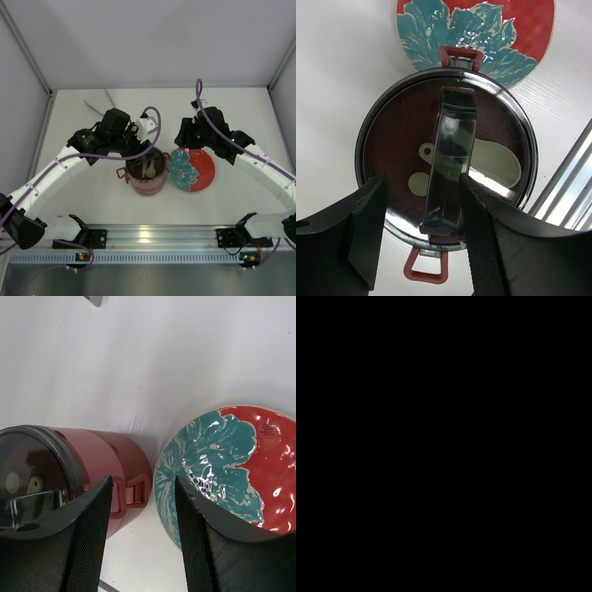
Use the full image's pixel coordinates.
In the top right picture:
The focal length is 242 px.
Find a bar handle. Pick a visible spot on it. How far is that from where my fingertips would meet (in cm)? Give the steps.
Where the fingertips would meet: pixel (421, 179), depth ≈ 14.9 cm
Bar handle: pixel (450, 154), depth ≈ 14.9 cm
Ahead = object depth - fingertip depth = 14.9 - 14.9 = 0.0 cm
Right of the fingertips ≈ 1.8 cm
Down from the fingertips ≈ -1.5 cm
Straight-line distance = √(ahead² + right² + down²) = √(0.0² + 1.8² + (-1.5)²) = 2.3 cm
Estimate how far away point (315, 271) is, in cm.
5.9
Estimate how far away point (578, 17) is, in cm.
34.3
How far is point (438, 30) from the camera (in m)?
0.338
